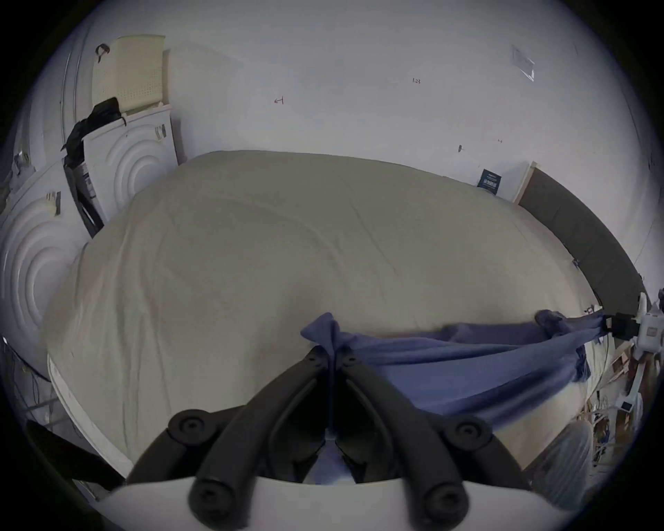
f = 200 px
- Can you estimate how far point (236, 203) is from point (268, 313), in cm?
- Roughly 30.9 cm.
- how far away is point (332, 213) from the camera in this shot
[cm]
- Depth: 41.1 cm.
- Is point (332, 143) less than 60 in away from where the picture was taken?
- yes
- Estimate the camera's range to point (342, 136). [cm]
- Somewhere near 82.9 cm.
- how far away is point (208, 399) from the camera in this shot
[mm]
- Looks like 153 mm.
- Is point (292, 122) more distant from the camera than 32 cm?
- yes
